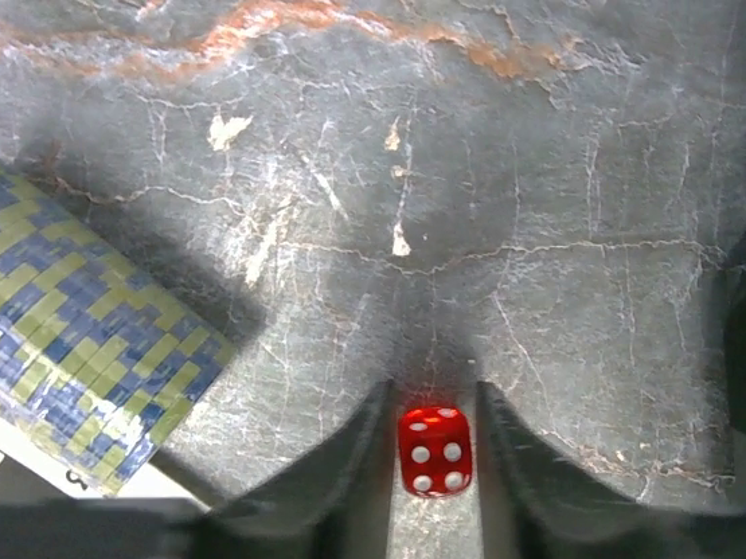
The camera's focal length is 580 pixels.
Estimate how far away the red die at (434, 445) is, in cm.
13.8
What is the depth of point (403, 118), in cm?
13.7
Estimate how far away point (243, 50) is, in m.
0.130
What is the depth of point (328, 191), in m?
0.139
